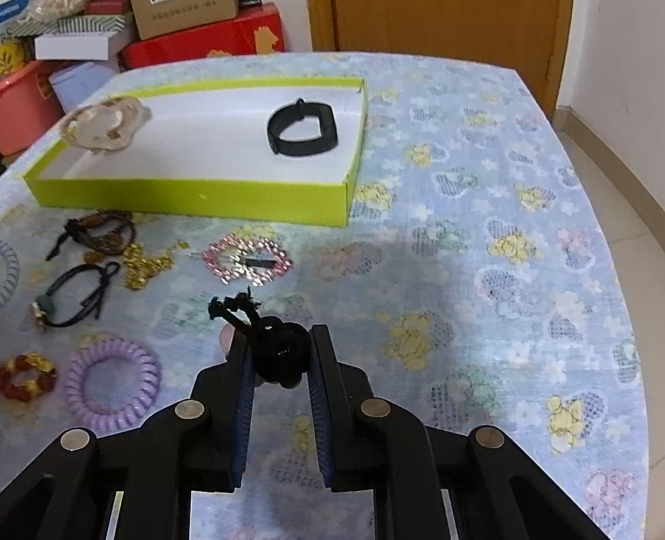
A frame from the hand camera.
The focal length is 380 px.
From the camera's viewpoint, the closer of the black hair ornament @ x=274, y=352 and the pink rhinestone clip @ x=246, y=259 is the black hair ornament.
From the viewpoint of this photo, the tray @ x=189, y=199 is 0.223 m away.
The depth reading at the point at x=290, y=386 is 0.116 m.
